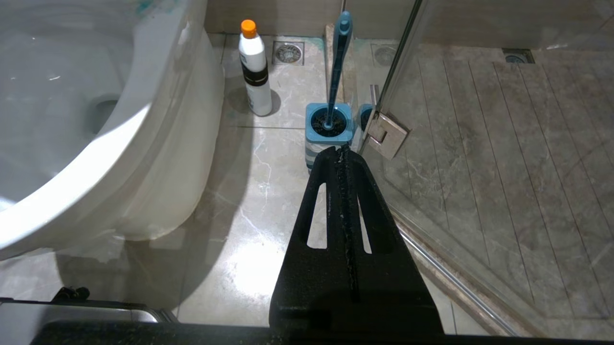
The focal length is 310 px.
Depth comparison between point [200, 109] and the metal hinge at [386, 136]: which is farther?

The farther one is point [200, 109].

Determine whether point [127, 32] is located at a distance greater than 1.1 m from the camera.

no

